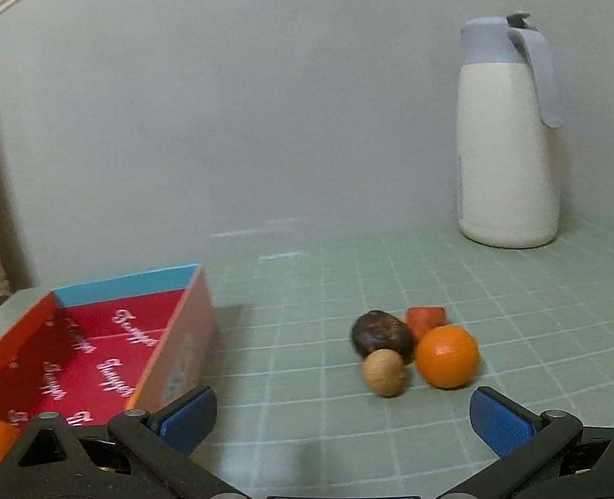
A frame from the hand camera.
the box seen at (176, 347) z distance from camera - 22.9 centimetres.
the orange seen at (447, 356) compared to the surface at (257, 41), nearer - The orange seen at (447, 356).
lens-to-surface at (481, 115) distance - 37.3 centimetres.
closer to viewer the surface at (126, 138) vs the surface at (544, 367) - The surface at (544, 367).
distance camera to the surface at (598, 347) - 21.7 centimetres.
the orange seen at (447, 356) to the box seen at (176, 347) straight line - 16.2 centimetres.
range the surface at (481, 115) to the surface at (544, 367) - 27.4 centimetres.
